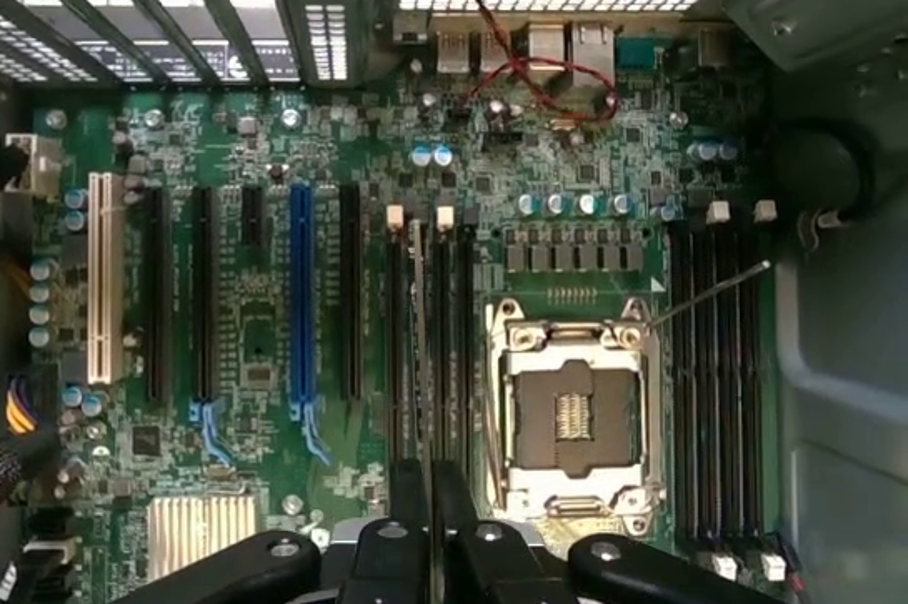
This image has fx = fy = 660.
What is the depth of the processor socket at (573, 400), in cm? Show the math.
Actual size ≈ 8.1 cm
Edges: (572, 324), (576, 515)
Apparent size = √((576 − 572)² + (515 − 324)²) = 191 px
Distance from the camera = focal length × actual size / apparent size = 660 × 8.1 / 191 = 28.0 cm
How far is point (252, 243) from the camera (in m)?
0.27
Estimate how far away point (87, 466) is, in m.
0.27
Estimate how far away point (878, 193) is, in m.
0.23
